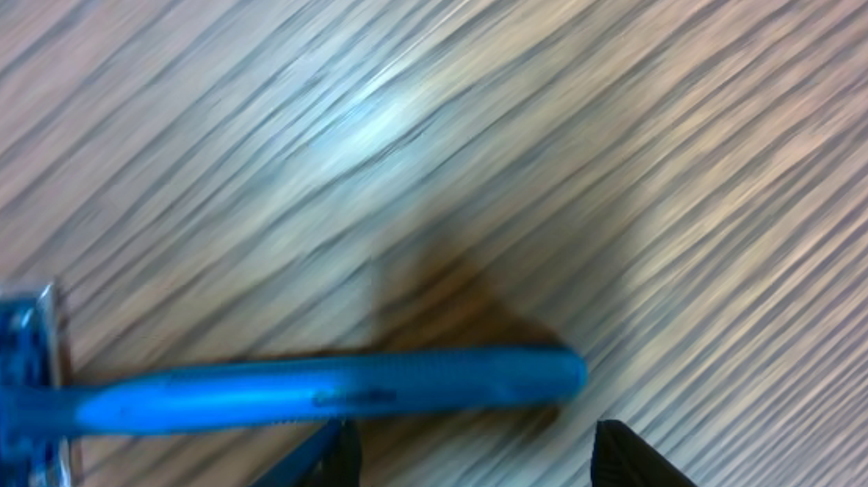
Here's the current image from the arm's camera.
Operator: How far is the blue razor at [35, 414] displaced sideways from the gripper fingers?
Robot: left 8.4 centimeters
